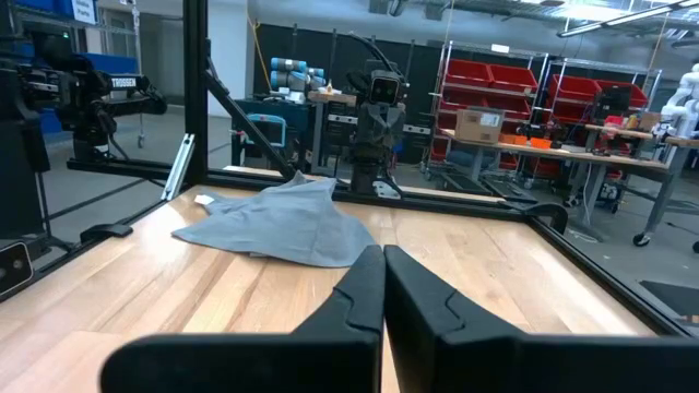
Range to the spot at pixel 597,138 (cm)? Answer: 321.3 cm
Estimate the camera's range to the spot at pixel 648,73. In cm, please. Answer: 377.5 cm
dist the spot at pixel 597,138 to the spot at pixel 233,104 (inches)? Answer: 139.7 in
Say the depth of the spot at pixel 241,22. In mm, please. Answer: 4314 mm
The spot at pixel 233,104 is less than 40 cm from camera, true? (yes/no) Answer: no
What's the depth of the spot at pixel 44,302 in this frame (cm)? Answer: 33.8 cm
